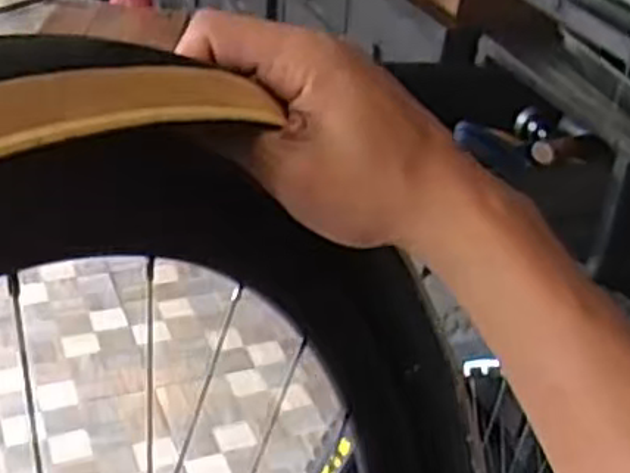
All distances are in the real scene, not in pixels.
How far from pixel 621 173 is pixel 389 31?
0.544m

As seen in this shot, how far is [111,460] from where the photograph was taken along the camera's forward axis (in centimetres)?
157.3

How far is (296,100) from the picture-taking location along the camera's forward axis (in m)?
0.362

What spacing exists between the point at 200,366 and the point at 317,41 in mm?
1524

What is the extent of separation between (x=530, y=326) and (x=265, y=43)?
0.488 feet

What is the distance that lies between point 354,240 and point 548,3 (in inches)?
31.30

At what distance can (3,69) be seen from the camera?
0.273 meters

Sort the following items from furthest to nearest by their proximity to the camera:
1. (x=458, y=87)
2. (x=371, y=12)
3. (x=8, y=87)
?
1. (x=371, y=12)
2. (x=458, y=87)
3. (x=8, y=87)

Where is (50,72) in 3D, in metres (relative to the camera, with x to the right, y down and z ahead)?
(-0.077, -0.048, 0.283)

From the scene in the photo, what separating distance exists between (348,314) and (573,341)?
189 mm

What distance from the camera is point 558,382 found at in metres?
0.344

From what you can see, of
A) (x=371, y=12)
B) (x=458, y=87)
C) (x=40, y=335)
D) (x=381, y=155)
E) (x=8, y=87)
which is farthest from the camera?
(x=40, y=335)

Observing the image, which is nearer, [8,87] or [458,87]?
[8,87]

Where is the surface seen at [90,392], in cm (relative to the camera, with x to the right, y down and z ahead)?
(-40.2, 28.2, 170.4)

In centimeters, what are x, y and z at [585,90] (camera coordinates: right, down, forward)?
(33.3, -17.9, 113.2)

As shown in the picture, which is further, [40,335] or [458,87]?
[40,335]

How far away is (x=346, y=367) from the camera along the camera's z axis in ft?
1.739

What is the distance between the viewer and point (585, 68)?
3.798 ft

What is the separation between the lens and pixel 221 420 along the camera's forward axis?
167.8 centimetres

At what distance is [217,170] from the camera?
37.7 cm

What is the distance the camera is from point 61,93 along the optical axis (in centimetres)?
28.5

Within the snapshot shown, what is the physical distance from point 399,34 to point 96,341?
33.59 inches
